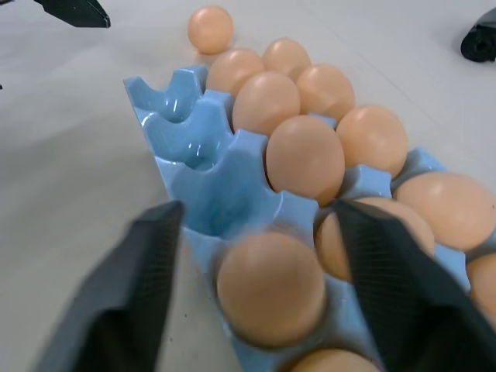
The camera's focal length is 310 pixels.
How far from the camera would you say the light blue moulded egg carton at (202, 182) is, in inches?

about 6.1 inches

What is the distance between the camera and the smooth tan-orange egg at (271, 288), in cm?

about 9.9 centimeters

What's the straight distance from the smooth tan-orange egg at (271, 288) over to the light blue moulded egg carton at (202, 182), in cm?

about 7.2 centimeters

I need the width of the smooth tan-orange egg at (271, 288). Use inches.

about 1.4 inches

